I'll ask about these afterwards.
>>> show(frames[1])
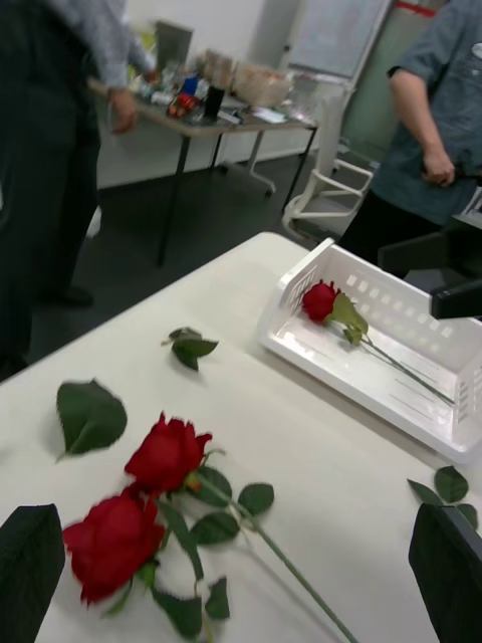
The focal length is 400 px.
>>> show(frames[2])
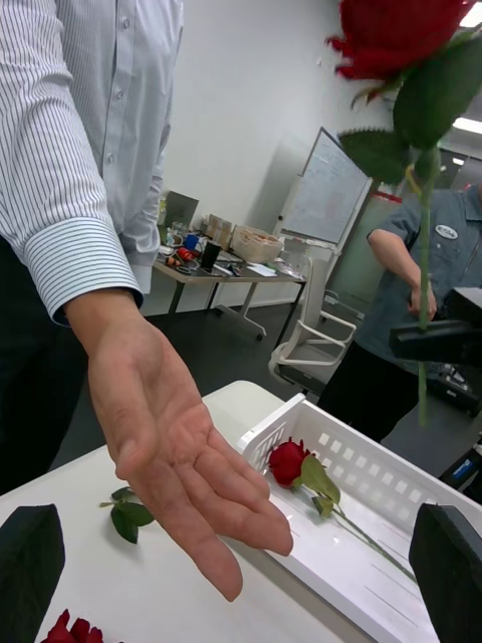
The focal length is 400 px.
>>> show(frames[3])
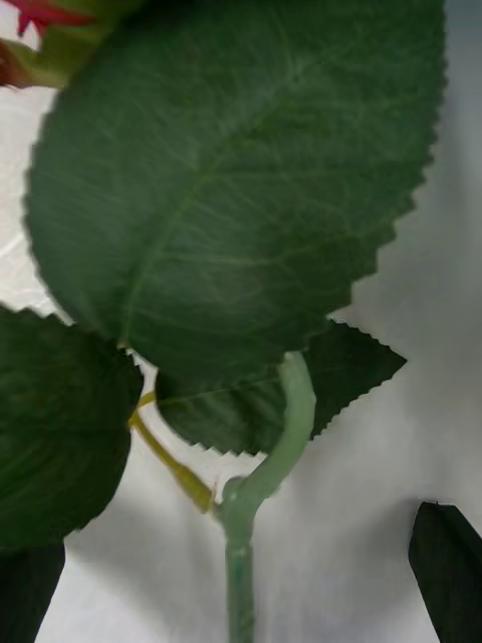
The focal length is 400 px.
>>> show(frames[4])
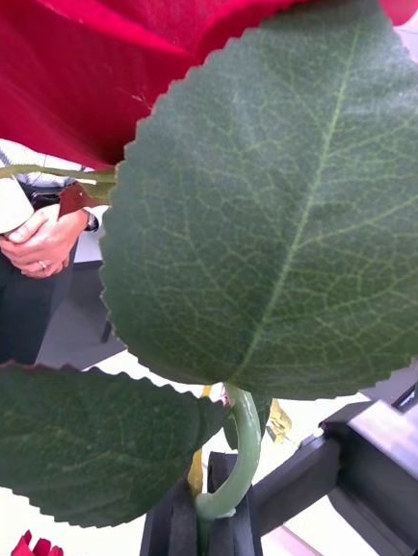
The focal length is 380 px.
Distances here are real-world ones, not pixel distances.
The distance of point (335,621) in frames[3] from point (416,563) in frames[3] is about 0.1 ft.
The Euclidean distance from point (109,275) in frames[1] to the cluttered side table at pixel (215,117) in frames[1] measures 3.2 ft.
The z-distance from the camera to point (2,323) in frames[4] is 2.4 ft.
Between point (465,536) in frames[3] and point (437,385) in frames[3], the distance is 0.1 ft.
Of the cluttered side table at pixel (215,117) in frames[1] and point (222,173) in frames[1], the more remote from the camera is point (222,173) in frames[1].
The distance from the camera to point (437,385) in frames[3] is 0.3 ft.
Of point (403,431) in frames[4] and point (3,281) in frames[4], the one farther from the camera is point (3,281) in frames[4].
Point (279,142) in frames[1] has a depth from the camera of 13.2 ft.
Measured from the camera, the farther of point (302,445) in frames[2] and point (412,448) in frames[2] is point (412,448) in frames[2].
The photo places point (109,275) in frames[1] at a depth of 6.3 ft.
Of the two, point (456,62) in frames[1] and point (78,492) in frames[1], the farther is point (456,62) in frames[1].
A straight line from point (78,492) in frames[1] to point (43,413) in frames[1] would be 0.3 ft long.
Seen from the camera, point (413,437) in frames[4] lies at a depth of 0.5 ft.
